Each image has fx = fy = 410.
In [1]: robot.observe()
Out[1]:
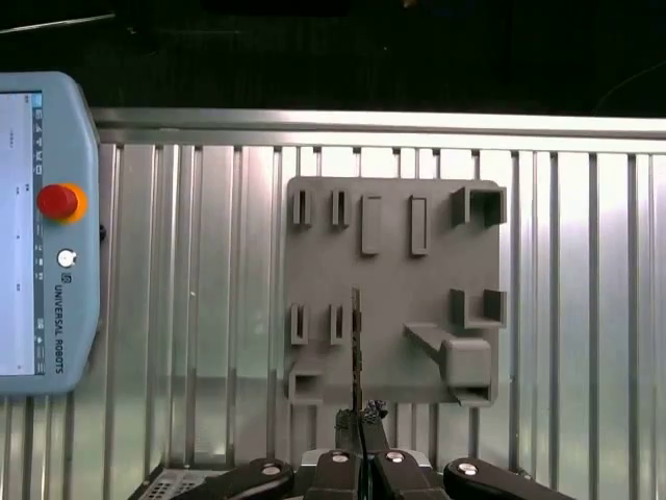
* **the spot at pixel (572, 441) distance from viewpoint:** 403 mm
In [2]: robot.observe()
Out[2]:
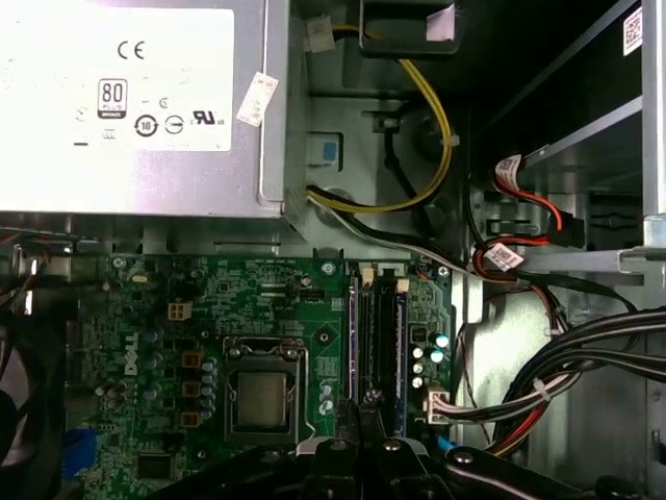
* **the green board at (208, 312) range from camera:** 260 mm
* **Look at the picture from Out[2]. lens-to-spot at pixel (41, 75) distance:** 120 mm
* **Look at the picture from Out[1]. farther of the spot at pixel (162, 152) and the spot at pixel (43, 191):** the spot at pixel (162, 152)
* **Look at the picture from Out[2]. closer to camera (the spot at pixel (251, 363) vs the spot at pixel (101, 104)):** the spot at pixel (101, 104)
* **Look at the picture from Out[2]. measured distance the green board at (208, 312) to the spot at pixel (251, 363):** 42 mm
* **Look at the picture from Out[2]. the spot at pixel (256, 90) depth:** 121 mm
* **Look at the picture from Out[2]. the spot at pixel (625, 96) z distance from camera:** 137 mm
